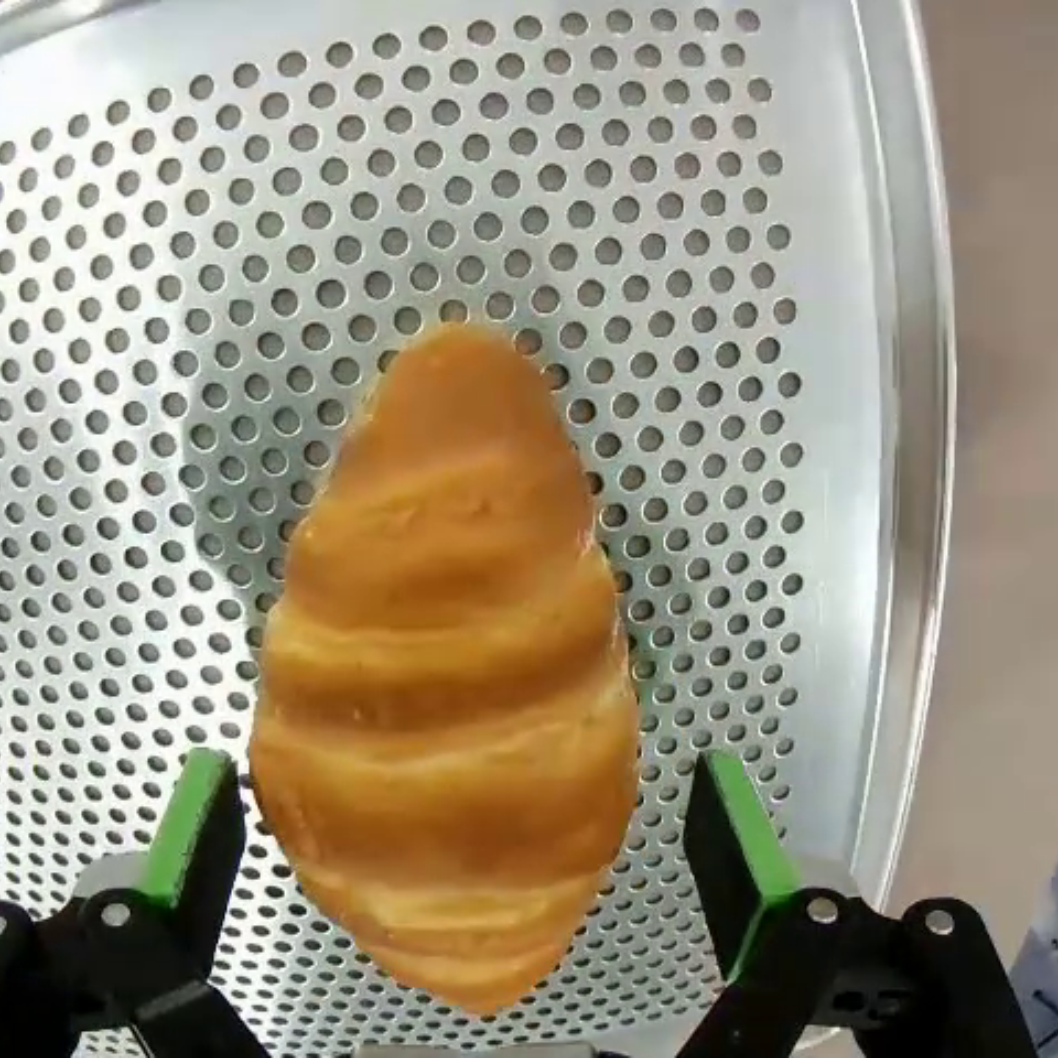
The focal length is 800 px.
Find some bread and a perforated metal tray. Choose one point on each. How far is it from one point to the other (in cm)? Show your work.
Bread: pixel (444, 739), depth ≈ 11.4 cm
Perforated metal tray: pixel (91, 270), depth ≈ 13.0 cm
Offset in the image plane ≈ 10.2 cm
Depth offset = 13.0 − 11.4 = 1.6 cm
Total distance = √(offset in the image plane² + depth offset²) = √(10.2² + 1.6²) = 10.3 cm
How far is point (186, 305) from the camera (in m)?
0.133
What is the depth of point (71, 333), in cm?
13.4
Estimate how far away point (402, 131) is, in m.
0.125
